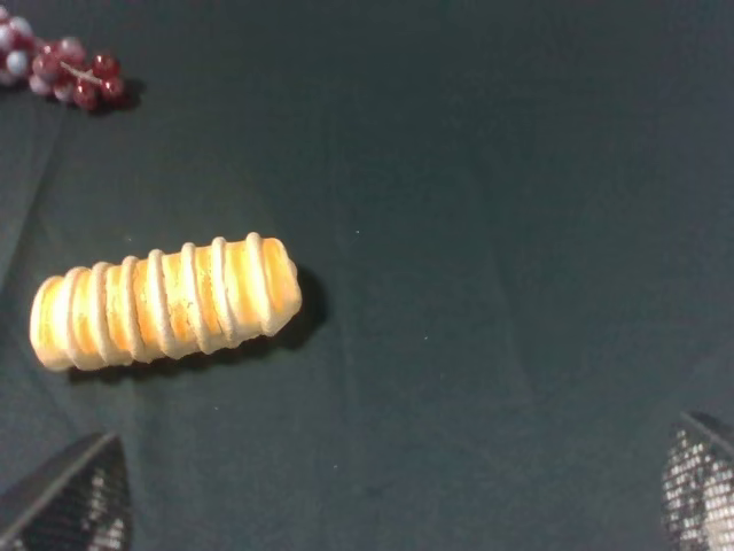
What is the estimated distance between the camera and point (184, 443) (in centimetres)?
37.3

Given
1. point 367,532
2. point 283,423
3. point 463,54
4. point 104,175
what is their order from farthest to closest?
1. point 463,54
2. point 104,175
3. point 283,423
4. point 367,532

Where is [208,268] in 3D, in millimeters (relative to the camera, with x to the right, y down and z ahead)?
(-85, -7, 379)

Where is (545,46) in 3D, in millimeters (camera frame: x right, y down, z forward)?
(136, -175, 521)

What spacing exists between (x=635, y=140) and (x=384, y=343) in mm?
226

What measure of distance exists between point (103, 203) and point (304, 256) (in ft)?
0.466

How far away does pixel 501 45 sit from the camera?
524 millimetres

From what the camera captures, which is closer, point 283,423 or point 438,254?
point 283,423

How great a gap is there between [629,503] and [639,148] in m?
0.236

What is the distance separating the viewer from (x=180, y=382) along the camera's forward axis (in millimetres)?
391

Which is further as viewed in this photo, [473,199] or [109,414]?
[473,199]

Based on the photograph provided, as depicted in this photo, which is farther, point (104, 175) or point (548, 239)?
point (104, 175)

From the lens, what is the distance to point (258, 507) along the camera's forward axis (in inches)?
13.97

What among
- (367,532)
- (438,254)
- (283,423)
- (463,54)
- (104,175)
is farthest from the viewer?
(463,54)

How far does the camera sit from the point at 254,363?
396mm

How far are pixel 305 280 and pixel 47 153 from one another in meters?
0.214

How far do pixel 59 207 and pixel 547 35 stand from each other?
373mm

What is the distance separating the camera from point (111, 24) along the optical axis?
1.824ft

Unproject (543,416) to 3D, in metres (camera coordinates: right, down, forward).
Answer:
(0.096, 0.073, 0.373)

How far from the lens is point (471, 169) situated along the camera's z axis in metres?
0.462

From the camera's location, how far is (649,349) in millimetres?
390

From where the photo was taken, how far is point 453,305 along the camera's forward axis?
1.343ft
